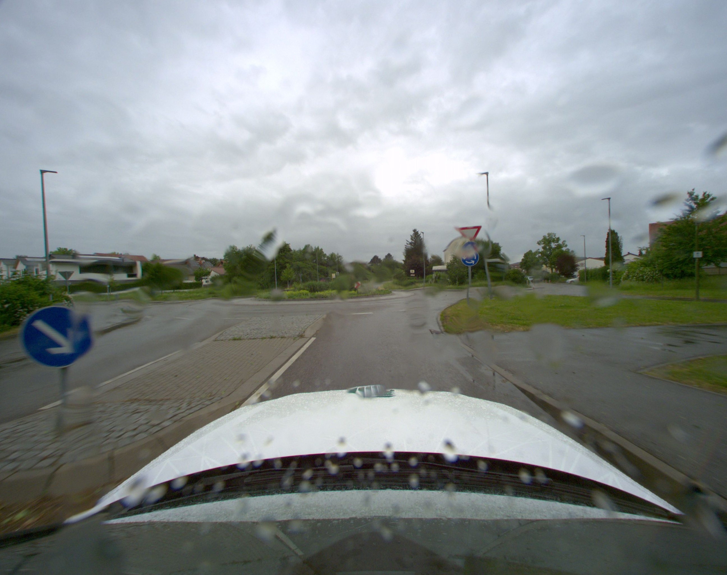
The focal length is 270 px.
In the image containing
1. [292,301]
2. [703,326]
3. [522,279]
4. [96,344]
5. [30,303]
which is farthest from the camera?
[522,279]

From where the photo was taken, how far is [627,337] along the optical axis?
6.69 m

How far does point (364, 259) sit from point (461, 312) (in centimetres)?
1228

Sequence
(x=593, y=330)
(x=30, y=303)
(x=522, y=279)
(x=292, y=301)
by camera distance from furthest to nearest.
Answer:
(x=522, y=279) → (x=292, y=301) → (x=30, y=303) → (x=593, y=330)

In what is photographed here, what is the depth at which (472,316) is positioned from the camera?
10.1 m

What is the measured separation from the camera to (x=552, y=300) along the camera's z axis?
15.5m

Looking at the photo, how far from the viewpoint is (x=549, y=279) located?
73181mm

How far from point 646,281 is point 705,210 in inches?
357

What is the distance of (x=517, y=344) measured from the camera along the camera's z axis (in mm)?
6496

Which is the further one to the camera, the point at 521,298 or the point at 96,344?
the point at 521,298

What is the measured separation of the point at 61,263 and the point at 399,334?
71.3 metres

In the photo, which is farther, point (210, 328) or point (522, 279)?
point (522, 279)

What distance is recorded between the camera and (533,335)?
739 centimetres

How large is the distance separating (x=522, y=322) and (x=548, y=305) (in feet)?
18.7

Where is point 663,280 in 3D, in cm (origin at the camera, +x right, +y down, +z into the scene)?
(2975, -57, 2742)

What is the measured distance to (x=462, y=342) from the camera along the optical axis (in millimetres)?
7026

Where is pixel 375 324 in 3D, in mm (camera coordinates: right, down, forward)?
(267, 1383, 9827)

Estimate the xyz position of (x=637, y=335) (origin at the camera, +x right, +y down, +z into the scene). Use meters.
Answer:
(6.82, 1.24, 6.90)

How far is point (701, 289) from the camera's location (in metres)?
19.5

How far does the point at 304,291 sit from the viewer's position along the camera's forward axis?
2334 cm

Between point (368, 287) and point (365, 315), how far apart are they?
1373 centimetres

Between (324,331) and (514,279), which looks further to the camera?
(514,279)

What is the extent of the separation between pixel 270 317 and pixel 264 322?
1.75 metres
